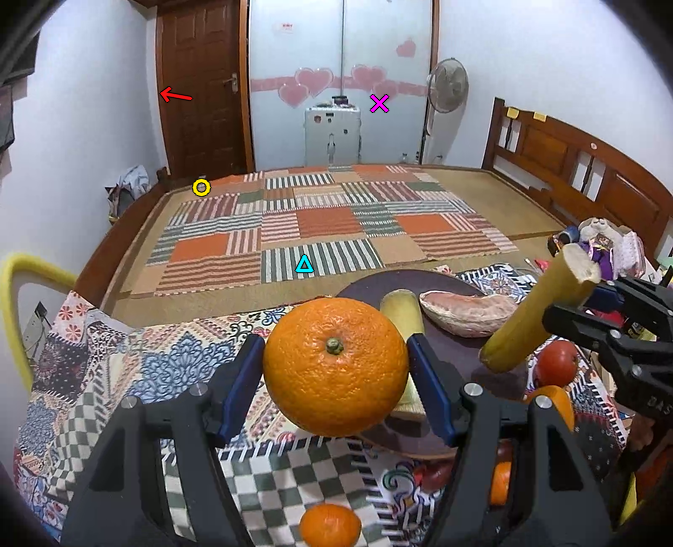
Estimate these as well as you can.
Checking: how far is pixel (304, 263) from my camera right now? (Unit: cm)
~61.3 cm
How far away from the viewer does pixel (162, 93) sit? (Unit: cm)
~158.6 cm
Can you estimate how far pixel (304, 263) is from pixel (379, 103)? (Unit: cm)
~176.4 cm
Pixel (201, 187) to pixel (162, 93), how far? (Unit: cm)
~177.3 cm
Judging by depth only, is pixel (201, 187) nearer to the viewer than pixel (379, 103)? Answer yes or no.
yes
